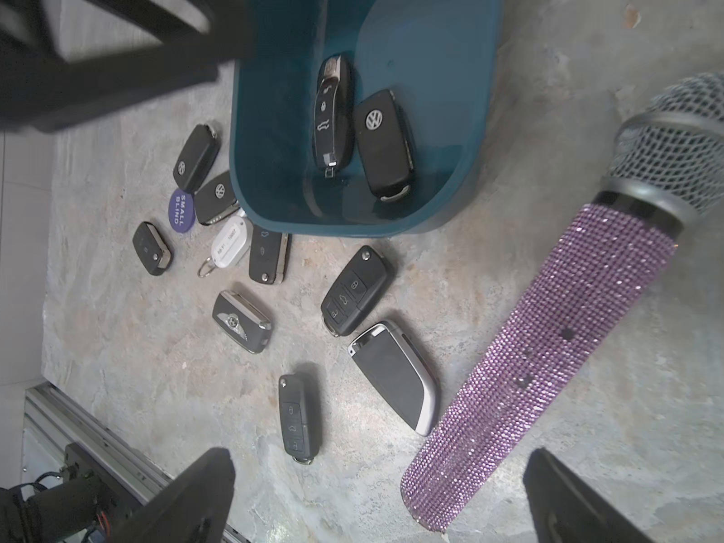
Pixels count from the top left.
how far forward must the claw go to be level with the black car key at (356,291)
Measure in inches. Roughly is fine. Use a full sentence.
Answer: Along the tool axis, the black car key at (356,291) sits beyond the tool tip by 5 in.
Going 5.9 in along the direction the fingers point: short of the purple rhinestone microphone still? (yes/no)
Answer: no
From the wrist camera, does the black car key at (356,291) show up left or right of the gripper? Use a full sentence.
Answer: Horizontally, the black car key at (356,291) is offset from the gripper to the left.
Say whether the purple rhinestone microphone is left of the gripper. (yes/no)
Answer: no
